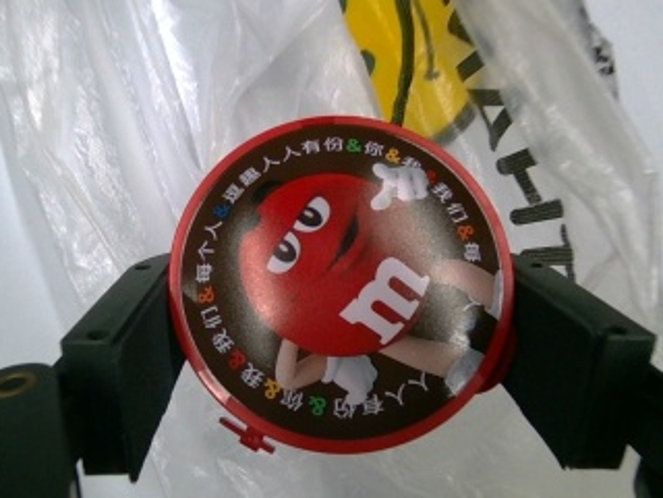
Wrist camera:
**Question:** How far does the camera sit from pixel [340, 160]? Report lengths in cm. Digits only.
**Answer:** 8.7

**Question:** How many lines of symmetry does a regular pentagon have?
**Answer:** Five

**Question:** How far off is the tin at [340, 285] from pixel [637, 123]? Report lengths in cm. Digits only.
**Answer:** 26.8

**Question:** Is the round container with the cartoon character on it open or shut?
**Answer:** Shut

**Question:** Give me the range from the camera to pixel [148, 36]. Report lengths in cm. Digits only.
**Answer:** 21.9

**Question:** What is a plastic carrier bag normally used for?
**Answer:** It is normally used for carrying shopping or other items.

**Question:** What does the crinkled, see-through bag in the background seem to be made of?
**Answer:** Thin plastic

